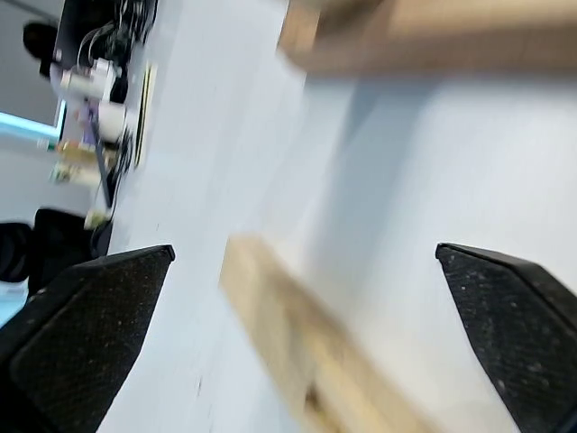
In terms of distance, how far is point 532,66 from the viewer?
3.37 inches

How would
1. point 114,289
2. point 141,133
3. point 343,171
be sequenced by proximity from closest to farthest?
point 114,289, point 343,171, point 141,133

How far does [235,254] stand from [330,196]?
74 millimetres

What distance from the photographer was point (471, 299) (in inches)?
3.08

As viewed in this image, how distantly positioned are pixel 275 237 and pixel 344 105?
8.6cm

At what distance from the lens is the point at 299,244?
157 millimetres

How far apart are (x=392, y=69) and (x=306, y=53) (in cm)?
5.3

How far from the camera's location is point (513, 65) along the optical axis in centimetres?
8.9

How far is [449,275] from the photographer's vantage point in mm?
85

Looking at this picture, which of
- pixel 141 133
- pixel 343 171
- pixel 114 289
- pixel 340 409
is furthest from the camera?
pixel 141 133

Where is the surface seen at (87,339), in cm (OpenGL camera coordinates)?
(-4.6, -2.4, -6.0)

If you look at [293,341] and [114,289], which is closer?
[114,289]

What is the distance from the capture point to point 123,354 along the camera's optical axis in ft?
0.236

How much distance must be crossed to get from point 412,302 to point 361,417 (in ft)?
0.143

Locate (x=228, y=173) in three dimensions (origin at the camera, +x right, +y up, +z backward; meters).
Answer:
(-0.057, 0.051, -0.234)

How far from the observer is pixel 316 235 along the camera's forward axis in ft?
0.485

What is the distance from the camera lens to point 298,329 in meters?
0.121

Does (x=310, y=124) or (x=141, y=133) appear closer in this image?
(x=310, y=124)

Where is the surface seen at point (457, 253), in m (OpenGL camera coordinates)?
(0.049, -0.006, -0.083)

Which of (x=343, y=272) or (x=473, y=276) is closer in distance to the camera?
(x=473, y=276)

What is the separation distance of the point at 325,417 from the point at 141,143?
615 mm

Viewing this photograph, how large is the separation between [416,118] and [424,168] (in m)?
0.023

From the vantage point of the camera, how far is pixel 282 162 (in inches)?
7.09
